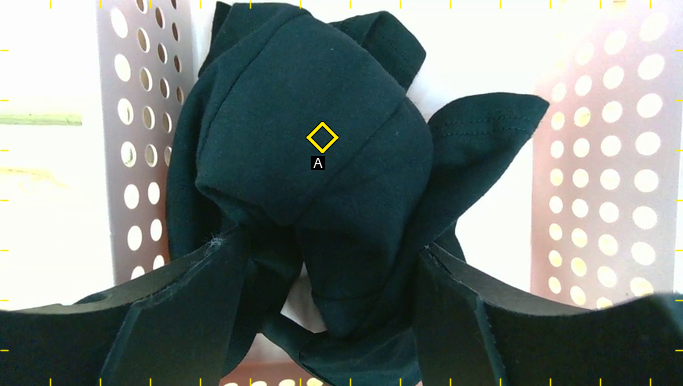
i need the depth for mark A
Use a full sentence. The scene depth at mark A is 10.6 cm.
